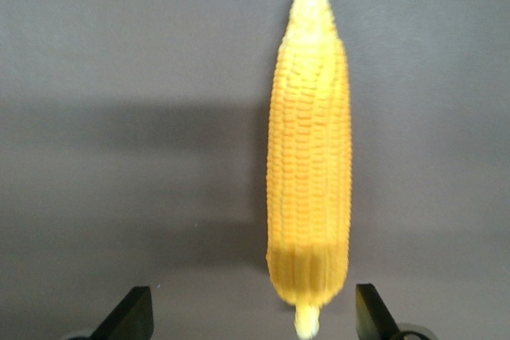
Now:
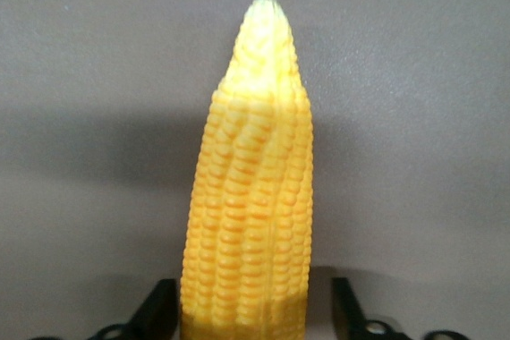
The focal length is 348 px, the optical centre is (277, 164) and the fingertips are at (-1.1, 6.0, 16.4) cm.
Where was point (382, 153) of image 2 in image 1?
[395, 83]
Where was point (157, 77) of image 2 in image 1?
[230, 44]
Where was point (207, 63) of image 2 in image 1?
[265, 30]
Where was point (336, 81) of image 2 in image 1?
[358, 33]
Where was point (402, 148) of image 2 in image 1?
[409, 77]
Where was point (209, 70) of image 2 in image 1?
[267, 36]
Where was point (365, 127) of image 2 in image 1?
[381, 65]
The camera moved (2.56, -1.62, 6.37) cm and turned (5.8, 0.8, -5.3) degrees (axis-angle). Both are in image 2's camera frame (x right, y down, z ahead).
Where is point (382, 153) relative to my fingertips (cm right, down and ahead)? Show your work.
Match in image 1: (395, 83)
Lens distortion: small
With the camera's turn undone = (395, 83) rotated by (-5.8, -0.8, 5.3) degrees = (393, 130)
Shift in y = 130 - 153 = -23 px
Pixels from centre = 130 - 164 = -34 px
Depth = (focal length * move down - pixels from centre * move ahead) / shift = (348 * (-1.62) - (-34) * 6.37) / (-23) = (-563.76 - (-216.58)) / (-23) = -347.18 / (-23) = 15.1 cm
Right of the camera = (x - centre x) * depth / focal length = (382 - 277) * 15.1 / 348 = 4.6 cm
Down from the camera = (y - centre y) * depth / focal length = (153 - 164) * 15.1 / 348 = -0.5 cm
Offset = (right, down, depth) - fingertips = (4.6, -0.5, 15.1) - (-1.1, 6.0, 16.4) = (5.7, -6.5, -1.3) cm
If I closed now, would that point be between the fingertips? no
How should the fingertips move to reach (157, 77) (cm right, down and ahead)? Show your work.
Match in image 1: (230, 44)
Lens distortion: small
With the camera's turn undone = (230, 44) rotated by (-5.8, -0.8, 5.3) degrees = (236, 78)
Shift in x = 236 - 157 = 79 px
Pixels from centre = 236 - 277 = -41 px
Depth = (focal length * move right - pixels from centre * move ahead) / shift = (348 * 2.56 - (-41) * 6.37) / 79 = (890.88 - (-261.17)) / 79 = 1152.05 / 79 = 14.6 cm
Right of the camera = (x - centre x) * depth / focal length = (157 - 277) * 14.6 / 348 = -5.0 cm
Down from the camera = (y - centre y) * depth / focal length = (77 - 164) * 14.6 / 348 = -3.6 cm
Offset = (right, down, depth) - fingertips = (-5.0, -3.6, 14.6) - (-1.1, 6.0, 16.4) = (-3.9, -9.6, -1.8) cm
If I closed now, would that point be between the fingertips? no
